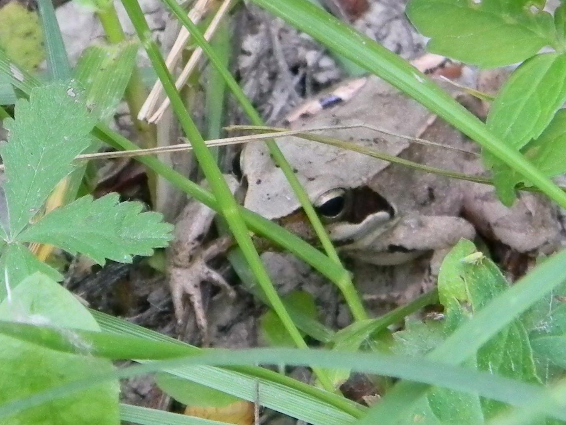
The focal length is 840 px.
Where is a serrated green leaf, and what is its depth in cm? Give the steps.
Position in the image: (101, 229)
Opposite edges: (22, 231), (169, 231)
Size in pixels = 169 - 22 = 147 px
Physical size ≈ 1.7 cm
Distance = focal length · physical size / size in pixels = 840 · 1.7 / 147 = 9.7 cm
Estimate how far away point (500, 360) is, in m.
0.086
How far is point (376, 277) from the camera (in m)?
0.144
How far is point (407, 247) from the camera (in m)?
0.144
